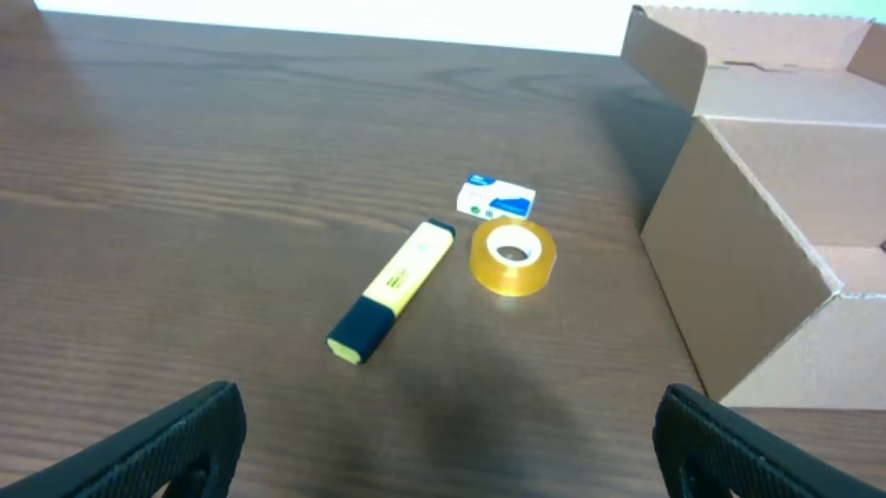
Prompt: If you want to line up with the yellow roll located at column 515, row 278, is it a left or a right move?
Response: right

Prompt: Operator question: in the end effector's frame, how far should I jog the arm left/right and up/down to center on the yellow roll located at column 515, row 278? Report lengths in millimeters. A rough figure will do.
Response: right 44, down 68

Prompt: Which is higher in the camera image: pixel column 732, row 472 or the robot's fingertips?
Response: the robot's fingertips

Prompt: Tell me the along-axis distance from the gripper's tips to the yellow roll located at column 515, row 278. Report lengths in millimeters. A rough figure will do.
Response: 174

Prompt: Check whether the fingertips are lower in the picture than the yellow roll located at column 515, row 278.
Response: yes

